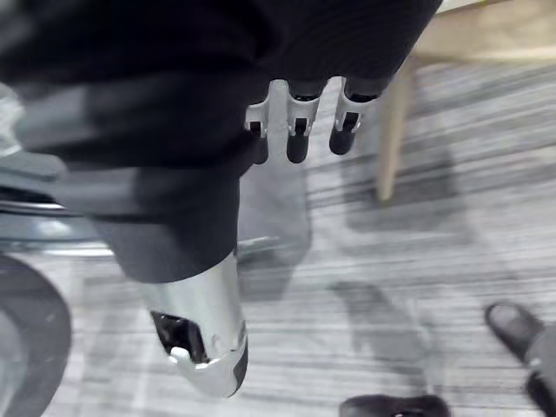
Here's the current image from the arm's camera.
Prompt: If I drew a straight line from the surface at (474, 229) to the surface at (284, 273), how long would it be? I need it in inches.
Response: 16.8

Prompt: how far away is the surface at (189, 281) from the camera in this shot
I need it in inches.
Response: 2.6

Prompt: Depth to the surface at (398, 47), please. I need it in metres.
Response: 0.072

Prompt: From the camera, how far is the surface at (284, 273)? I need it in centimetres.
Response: 66.0

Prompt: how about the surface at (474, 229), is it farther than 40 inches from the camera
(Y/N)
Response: N

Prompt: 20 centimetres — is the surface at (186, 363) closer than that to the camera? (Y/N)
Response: Y

